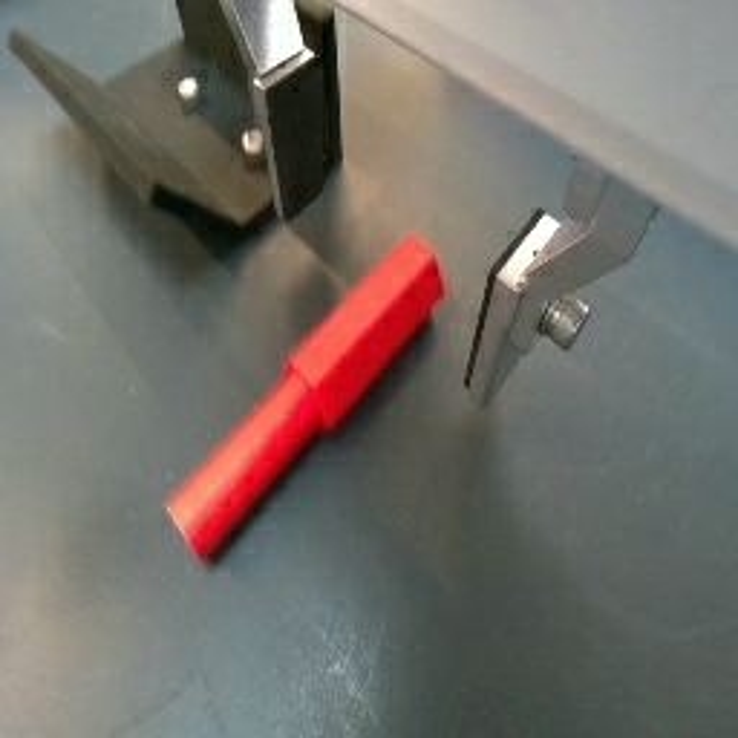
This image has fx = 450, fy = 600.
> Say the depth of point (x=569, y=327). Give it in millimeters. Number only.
106
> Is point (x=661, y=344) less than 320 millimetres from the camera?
yes
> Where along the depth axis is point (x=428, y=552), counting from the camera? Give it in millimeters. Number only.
127
